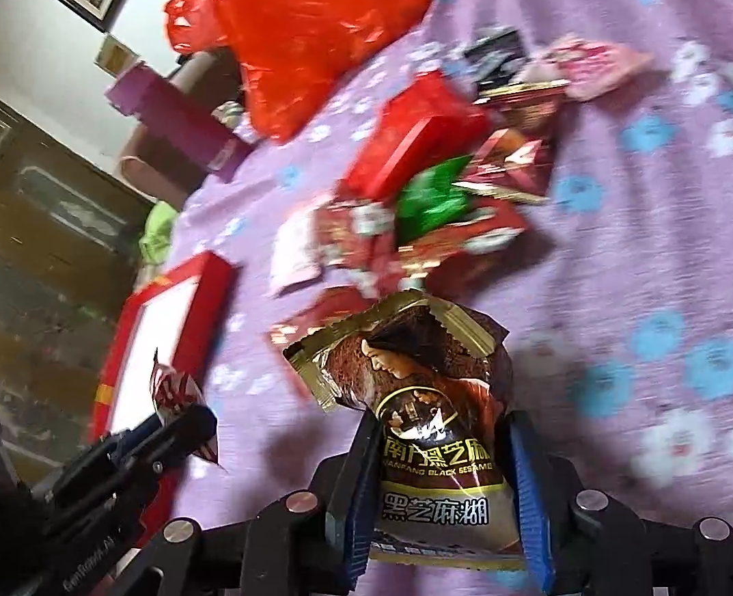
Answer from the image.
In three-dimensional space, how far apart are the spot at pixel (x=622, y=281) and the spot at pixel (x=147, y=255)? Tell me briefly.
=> Around 243.7 cm, point to point.
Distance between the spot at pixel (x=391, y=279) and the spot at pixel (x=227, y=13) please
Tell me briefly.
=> Around 36.5 cm.
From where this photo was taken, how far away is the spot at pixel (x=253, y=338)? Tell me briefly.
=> Roughly 29.4 cm from the viewpoint.
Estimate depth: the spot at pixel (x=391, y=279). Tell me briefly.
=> Close to 19.1 cm.
